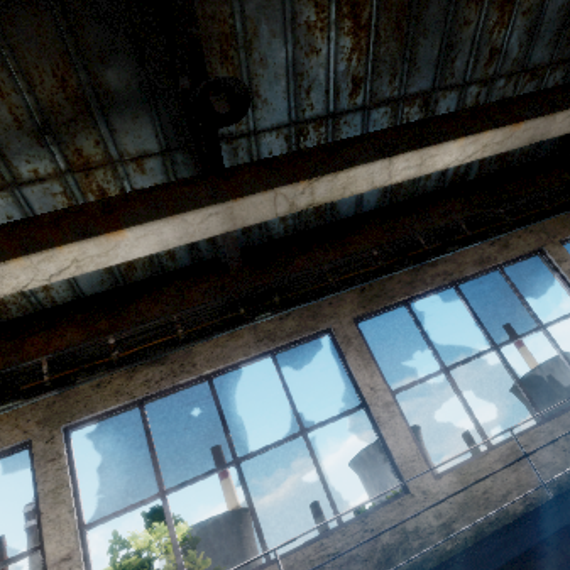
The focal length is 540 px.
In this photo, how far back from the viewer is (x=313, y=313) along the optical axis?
8449 mm

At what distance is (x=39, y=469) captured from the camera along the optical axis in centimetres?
748

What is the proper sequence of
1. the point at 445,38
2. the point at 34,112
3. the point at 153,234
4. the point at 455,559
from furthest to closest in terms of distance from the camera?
the point at 445,38, the point at 34,112, the point at 153,234, the point at 455,559

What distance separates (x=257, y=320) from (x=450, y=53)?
15.9 ft

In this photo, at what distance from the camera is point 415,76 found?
7.45m

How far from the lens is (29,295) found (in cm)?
843

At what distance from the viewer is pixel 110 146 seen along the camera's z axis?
687 cm

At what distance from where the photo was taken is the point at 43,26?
5571 millimetres

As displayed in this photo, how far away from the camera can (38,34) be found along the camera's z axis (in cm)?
562

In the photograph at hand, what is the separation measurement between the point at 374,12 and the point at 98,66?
3.24 m

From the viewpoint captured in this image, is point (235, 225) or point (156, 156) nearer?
point (235, 225)

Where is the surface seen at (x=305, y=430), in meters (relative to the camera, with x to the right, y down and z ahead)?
(0.33, 1.95, 7.55)

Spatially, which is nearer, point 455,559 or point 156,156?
point 455,559

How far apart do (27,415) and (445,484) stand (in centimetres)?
549

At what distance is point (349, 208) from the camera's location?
30.6ft

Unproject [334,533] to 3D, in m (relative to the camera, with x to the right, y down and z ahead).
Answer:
(0.65, 2.99, 6.76)

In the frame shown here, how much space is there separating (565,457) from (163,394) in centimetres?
559

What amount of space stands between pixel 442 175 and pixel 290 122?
3.47 meters

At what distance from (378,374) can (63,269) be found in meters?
4.30

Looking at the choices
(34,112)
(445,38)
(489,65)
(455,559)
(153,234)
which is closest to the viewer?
(455,559)

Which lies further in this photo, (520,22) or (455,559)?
(520,22)

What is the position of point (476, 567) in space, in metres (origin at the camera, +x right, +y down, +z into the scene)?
(1.56, 2.28, 4.32)

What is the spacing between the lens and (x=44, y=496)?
7.30 metres
